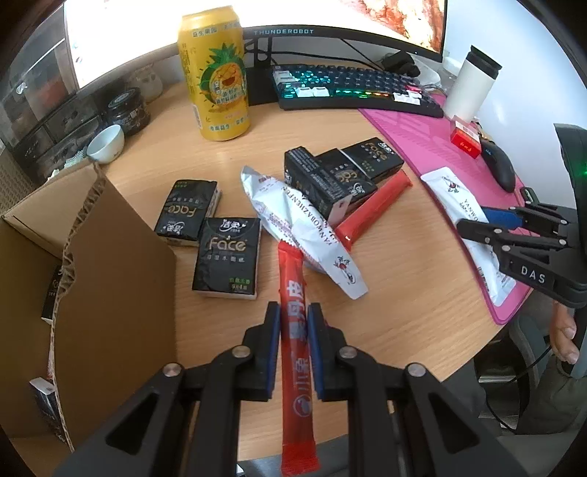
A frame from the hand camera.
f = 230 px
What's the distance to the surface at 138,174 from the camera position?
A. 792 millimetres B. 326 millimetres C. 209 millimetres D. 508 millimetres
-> C. 209 millimetres
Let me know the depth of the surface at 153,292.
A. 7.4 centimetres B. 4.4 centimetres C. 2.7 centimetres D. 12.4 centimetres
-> D. 12.4 centimetres
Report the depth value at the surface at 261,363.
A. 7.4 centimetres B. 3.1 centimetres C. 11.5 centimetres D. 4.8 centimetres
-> A. 7.4 centimetres
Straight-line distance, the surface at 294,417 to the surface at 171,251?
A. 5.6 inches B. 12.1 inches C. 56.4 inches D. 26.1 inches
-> A. 5.6 inches
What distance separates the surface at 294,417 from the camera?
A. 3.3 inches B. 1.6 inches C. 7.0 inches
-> A. 3.3 inches
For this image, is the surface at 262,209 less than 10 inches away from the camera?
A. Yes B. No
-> A. Yes
